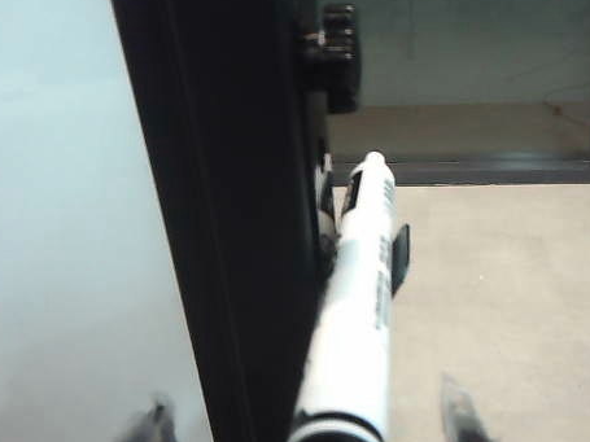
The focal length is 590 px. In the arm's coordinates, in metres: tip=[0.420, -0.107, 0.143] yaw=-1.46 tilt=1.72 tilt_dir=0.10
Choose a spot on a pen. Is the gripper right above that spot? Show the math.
Pen: pixel (358, 319)
Going straight down, the gripper lands at: (307, 415)
Offset right in the image ≈ 0.008 m
Offset up in the image ≈ 0.023 m
Image right, in the arm's axes = (cos(yaw), sin(yaw)) = (cos(-1.46), sin(-1.46)) = (0.111, -0.994)
Image up, in the arm's axes = (-sin(yaw), cos(yaw)) = (0.994, 0.111)
Move = offset right * image right + offset up * image up = 0.008 * (0.111, -0.994) + 0.023 * (0.994, 0.111) = (0.024, -0.005) m
Goal = tip + move = (0.420, -0.107) + (0.024, -0.005) = (0.444, -0.112) m
Length of the move = sqrt(0.024^2 + (-0.005)^2) = 0.025 m
Lined up (within 0.02 m)? 0.025 >= 0.02, so no
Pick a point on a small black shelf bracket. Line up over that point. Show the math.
Small black shelf bracket: pixel (397, 261)
Going straight down, the gripper lands at: (307, 415)
Offset right in the image ≈ 0.016 m
Offset up in the image ≈ 0.056 m
Image right, in the arm's axes = (cos(yaw), sin(yaw)) = (cos(-1.46), sin(-1.46)) = (0.111, -0.994)
Image up, in the arm's axes = (-sin(yaw), cos(yaw)) = (0.994, 0.111)
Move = offset right * image right + offset up * image up = 0.016 * (0.111, -0.994) + 0.056 * (0.994, 0.111) = (0.057, -0.010) m
Goal = tip + move = (0.420, -0.107) + (0.057, -0.010) = (0.477, -0.117) m
Length of the move = sqrt(0.057^2 + (-0.010)^2) = 0.058 m
Lined up already (within 0.02 m)? 0.058 >= 0.02, so no
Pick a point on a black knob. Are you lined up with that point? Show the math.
Black knob: pixel (336, 52)
Going straight down, the gripper lands at: (307, 415)
Offset right in the image ≈ 0.005 m
Offset up in the image ≈ 0.043 m
Image right, in the arm's axes = (cos(yaw), sin(yaw)) = (cos(-1.46), sin(-1.46)) = (0.111, -0.994)
Image up, in the arm's axes = (-sin(yaw), cos(yaw)) = (0.994, 0.111)
Move = offset right * image right + offset up * image up = 0.005 * (0.111, -0.994) + 0.043 * (0.994, 0.111) = (0.043, 0.000) m
Goal = tip + move = (0.420, -0.107) + (0.043, 0.000) = (0.463, -0.107) m
Length of the move = sqrt(0.043^2 + 0.000^2) = 0.043 m
Lined up (within 0.02 m)? 0.043 >= 0.02, so no
